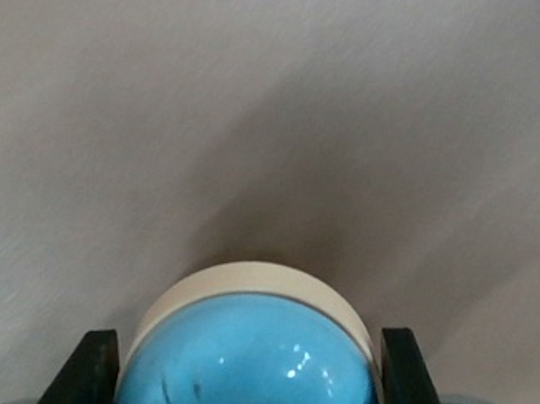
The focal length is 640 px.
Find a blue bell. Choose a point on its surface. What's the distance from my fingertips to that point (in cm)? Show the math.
Where the fingertips would meet: pixel (248, 355), depth ~ 16.4 cm
Blue bell: pixel (247, 399), depth ~ 12.3 cm
Forward = object depth - fingertip depth = 12.3 - 16.4 = -4.1 cm
Right of the fingertips ~ 0.3 cm
Down from the fingertips ~ -0.6 cm
Total distance = sqrt(forward**2 + right**2 + down**2) = sqrt((-4.1)**2 + 0.3**2 + (-0.6)**2) = 4.2 cm
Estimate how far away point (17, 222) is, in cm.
18.1
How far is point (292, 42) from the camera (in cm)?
17.2
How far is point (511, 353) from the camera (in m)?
0.181
